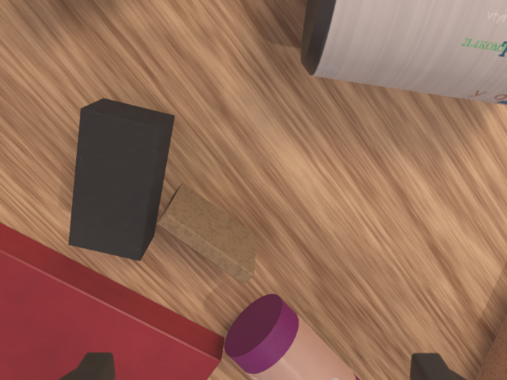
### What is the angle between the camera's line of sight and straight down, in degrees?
21 deg

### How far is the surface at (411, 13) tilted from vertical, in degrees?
76 deg

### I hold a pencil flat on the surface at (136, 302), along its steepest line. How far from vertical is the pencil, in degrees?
0 deg

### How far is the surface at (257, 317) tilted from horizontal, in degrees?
90 deg

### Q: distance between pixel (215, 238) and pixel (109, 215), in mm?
55 mm

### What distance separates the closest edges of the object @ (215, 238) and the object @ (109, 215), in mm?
7 mm

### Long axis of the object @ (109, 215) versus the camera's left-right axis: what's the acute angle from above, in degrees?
77 deg

